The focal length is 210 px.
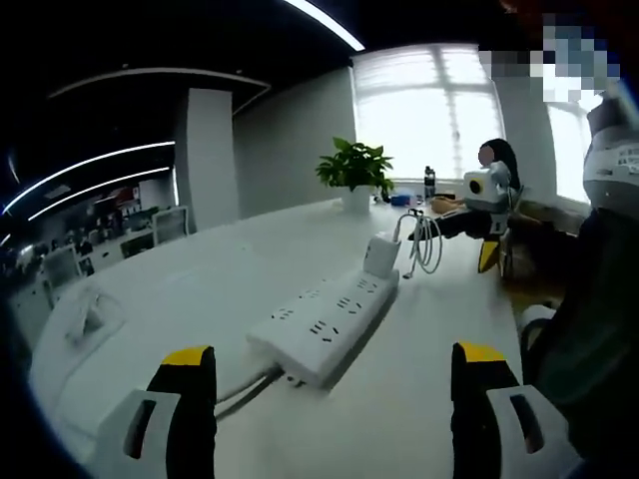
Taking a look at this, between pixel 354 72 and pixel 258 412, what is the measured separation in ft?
10.317

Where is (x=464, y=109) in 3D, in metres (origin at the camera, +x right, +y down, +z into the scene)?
(1.485, -1.540, 1.551)

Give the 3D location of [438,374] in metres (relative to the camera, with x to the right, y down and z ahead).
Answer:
(0.096, 0.108, 0.142)

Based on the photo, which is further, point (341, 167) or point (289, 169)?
point (289, 169)

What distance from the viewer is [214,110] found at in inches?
94.00

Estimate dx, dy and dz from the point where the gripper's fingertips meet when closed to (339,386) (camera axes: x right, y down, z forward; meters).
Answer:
(0.012, 0.062, 0.024)

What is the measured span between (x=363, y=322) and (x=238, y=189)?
400.5cm

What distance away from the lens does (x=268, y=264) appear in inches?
16.55

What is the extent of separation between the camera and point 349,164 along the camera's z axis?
922 millimetres

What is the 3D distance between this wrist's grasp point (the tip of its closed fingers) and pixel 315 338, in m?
0.052

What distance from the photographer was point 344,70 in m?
2.029

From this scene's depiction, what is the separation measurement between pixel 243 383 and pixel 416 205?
1.232 metres

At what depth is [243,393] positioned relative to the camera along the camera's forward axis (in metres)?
0.139

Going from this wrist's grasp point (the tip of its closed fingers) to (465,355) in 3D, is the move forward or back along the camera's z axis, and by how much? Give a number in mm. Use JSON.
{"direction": "back", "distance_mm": 49}

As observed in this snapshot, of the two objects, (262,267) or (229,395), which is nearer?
(229,395)

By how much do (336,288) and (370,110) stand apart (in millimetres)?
2655

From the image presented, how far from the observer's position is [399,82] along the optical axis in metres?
1.805

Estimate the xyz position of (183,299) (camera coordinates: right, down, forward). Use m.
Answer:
(-0.246, 0.083, 0.290)

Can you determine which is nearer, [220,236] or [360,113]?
[220,236]

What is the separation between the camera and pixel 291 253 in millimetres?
477

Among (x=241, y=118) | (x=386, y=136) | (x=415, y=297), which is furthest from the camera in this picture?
(x=241, y=118)

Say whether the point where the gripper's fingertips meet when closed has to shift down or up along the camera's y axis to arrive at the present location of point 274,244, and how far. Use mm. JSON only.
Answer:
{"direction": "up", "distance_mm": 66}

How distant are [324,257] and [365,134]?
242.0 cm

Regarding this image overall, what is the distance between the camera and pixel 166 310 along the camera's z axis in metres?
0.255

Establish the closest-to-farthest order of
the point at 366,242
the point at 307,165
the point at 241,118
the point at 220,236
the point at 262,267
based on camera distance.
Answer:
the point at 262,267 < the point at 366,242 < the point at 220,236 < the point at 307,165 < the point at 241,118

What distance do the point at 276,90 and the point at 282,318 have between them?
3.698 meters

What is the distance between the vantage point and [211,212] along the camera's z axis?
2696mm
